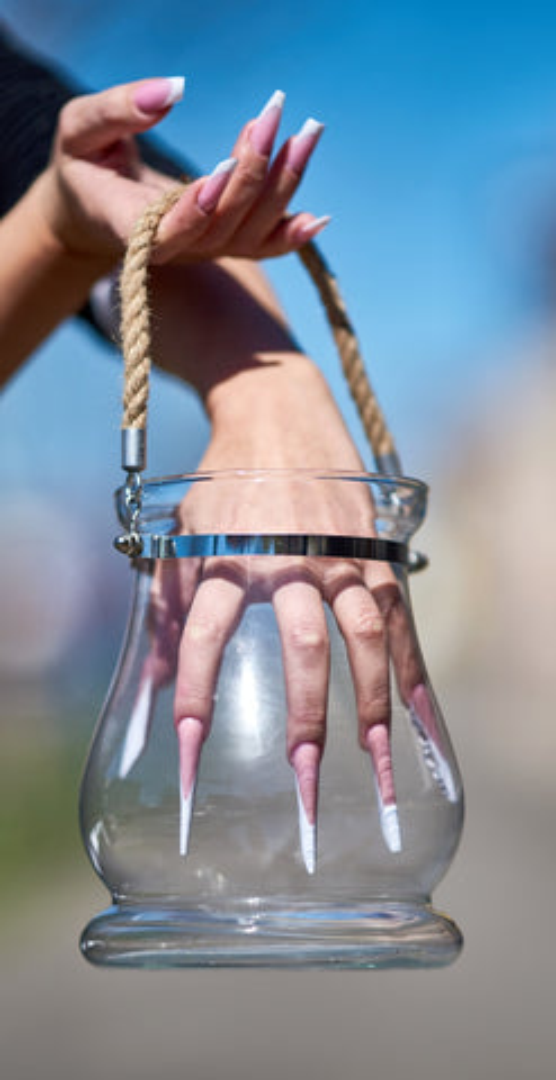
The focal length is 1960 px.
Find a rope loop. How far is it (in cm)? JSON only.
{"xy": [142, 334], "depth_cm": 72.2}
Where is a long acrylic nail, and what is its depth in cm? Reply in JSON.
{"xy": [187, 772], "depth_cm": 69.1}
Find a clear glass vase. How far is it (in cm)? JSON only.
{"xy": [271, 736], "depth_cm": 69.0}
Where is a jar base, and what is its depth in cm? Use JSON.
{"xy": [275, 937], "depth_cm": 68.1}
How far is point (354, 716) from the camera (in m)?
0.70
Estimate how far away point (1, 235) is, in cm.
88.3
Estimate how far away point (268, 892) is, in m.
0.69
